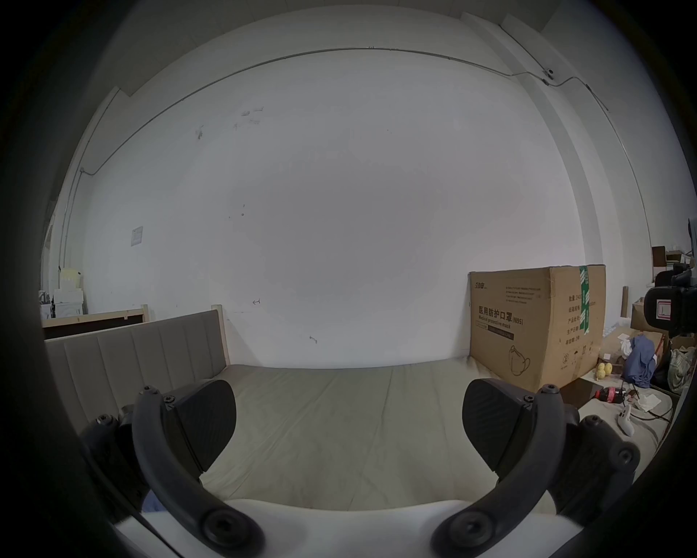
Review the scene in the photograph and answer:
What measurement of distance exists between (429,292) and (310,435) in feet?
2.969

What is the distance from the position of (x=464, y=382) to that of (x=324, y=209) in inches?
44.90

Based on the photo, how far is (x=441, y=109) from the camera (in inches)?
42.04

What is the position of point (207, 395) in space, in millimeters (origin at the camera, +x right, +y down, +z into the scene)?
(-60, 49, 65)

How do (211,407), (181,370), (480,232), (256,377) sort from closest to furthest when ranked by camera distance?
(211,407), (181,370), (256,377), (480,232)

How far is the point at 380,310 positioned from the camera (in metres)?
1.103

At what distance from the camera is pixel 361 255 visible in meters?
1.108

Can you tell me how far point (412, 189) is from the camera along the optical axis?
3.576ft

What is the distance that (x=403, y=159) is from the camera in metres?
1.092

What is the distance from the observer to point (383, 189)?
43.33 inches

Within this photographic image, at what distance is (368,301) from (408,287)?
23.4cm

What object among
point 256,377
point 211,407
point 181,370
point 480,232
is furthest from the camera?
point 480,232

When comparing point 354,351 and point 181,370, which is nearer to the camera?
point 181,370

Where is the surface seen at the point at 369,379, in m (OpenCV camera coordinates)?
(0.098, 0.486, 0.922)

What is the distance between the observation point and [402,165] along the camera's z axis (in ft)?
3.585

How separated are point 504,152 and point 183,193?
96.30 inches

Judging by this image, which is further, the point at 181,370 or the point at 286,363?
the point at 286,363

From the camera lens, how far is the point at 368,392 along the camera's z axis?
2.597 ft

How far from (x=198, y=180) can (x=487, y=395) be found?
5.904ft

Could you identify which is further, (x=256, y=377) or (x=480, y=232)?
(x=480, y=232)

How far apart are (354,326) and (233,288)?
76.8 centimetres

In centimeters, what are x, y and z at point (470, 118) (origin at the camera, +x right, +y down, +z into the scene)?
(91.7, -122.0, 105.2)

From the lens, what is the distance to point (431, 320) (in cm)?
108.7
